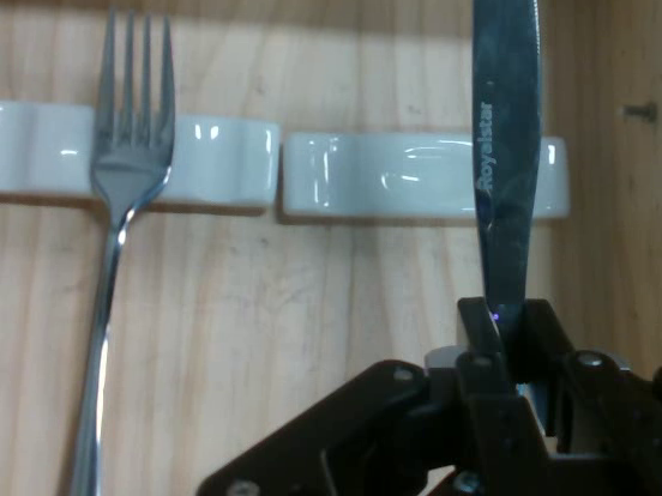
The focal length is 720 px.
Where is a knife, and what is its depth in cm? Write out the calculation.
Position in the image: (505, 43)
Opposite edges: (473, 134), (540, 134)
Span in the image = 540 - 473 = 67 px
Real span ≈ 1.6 cm
Distance from the camera = focal length * real span / span in the image = 720 * 1.6 / 67 = 17.2 cm
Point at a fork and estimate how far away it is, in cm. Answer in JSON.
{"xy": [132, 157], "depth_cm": 26.1}
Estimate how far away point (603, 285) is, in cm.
29.3
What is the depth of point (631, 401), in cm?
11.6
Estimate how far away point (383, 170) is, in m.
0.28
